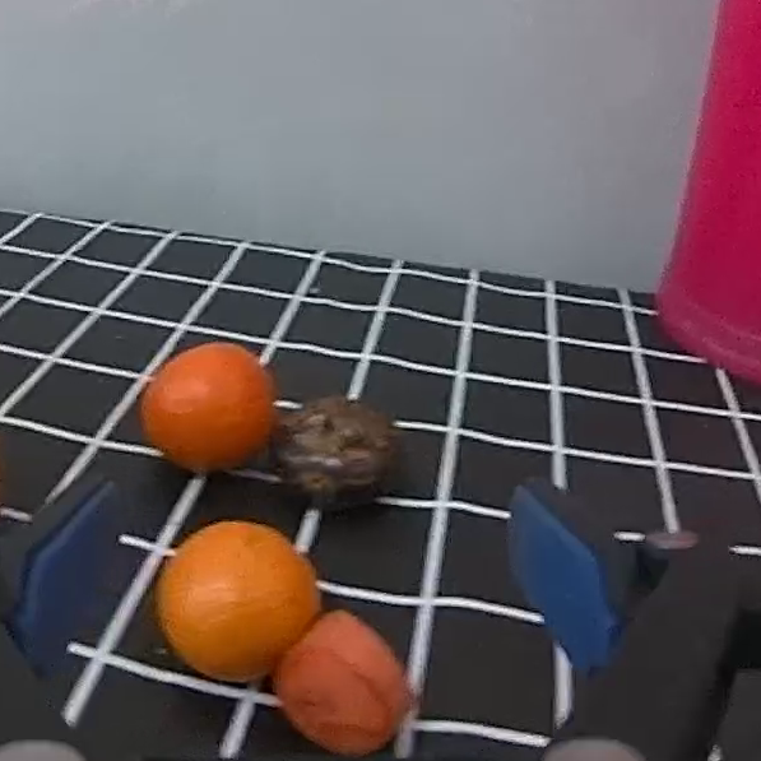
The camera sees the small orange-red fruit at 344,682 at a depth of 0.20 m.
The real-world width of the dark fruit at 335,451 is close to 0.04 m.
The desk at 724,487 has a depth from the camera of 0.32 m.
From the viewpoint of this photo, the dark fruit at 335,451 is 0.29 m away.
